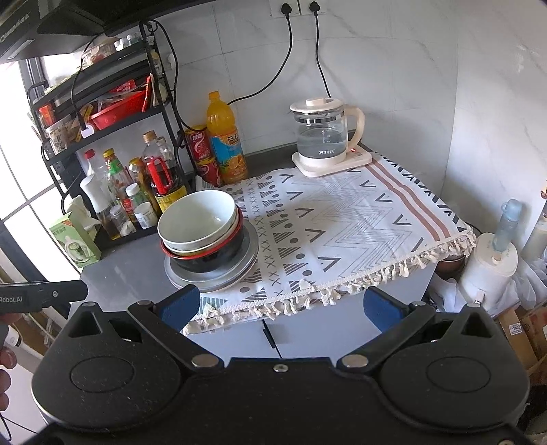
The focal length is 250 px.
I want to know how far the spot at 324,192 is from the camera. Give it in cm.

66.5 centimetres, roughly.

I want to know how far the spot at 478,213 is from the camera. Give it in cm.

98.4 centimetres, roughly.

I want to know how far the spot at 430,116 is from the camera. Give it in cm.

90.8 centimetres, roughly.

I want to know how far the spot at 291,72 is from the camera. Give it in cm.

69.6 centimetres, roughly.

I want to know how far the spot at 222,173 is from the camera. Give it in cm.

77.1 centimetres, roughly.

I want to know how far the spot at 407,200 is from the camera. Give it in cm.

58.9 centimetres, roughly.

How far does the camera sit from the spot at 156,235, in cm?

Depth: 66.2 centimetres.

